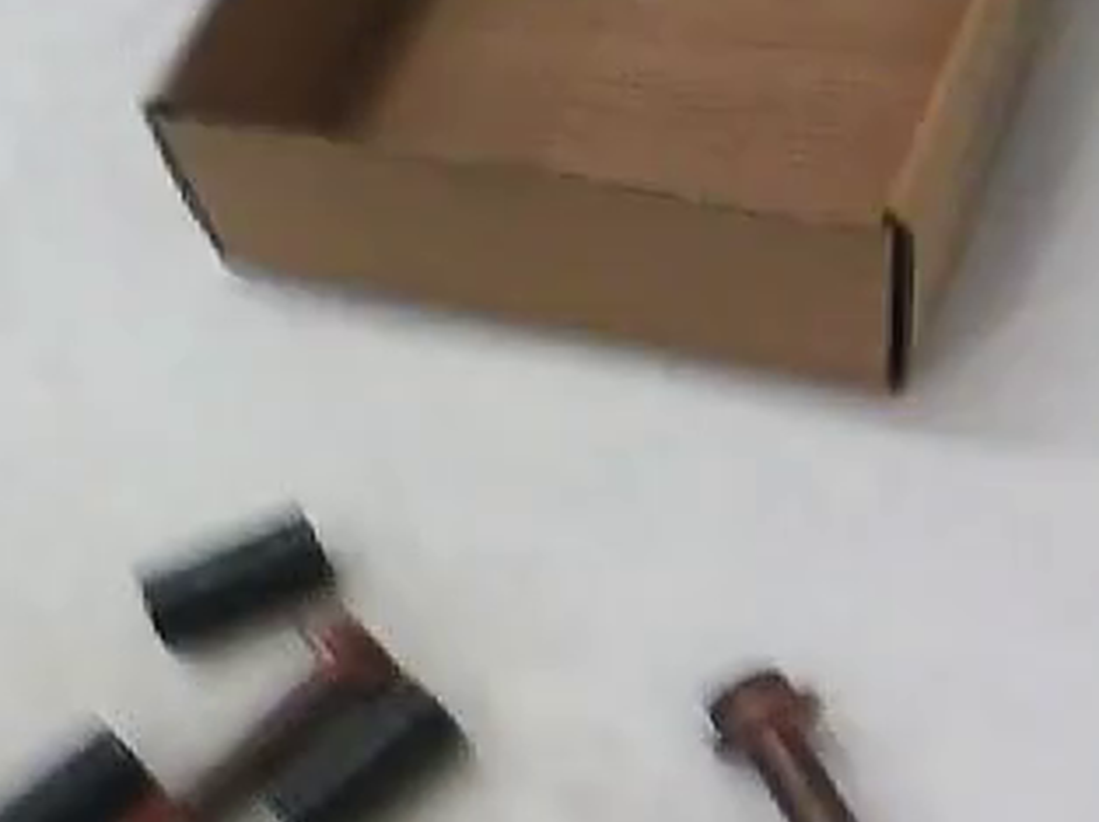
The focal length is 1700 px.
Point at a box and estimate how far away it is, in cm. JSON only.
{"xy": [673, 124], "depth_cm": 36.4}
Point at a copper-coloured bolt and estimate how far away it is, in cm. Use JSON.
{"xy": [764, 718], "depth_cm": 28.9}
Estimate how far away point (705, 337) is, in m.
0.333
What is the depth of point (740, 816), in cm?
29.1
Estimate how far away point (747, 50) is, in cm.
36.7
